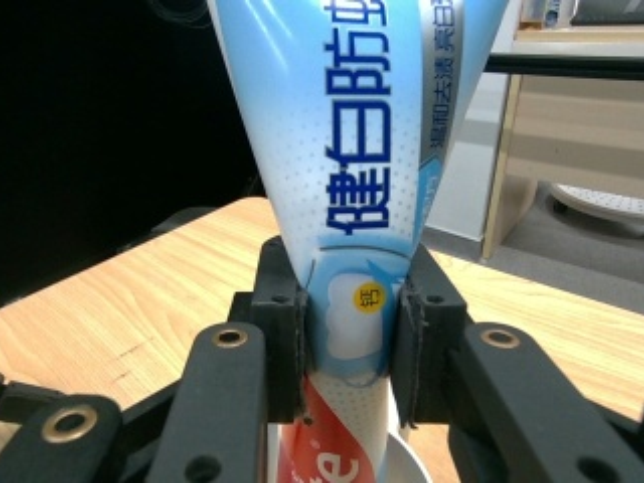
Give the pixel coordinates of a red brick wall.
Not visible.

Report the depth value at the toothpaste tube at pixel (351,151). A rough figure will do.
72mm.

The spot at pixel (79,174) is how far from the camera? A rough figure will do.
1243mm.

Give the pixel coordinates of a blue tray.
No blue tray in this image.

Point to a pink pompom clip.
Pink pompom clip not visible.

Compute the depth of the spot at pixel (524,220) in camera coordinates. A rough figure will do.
1754mm.

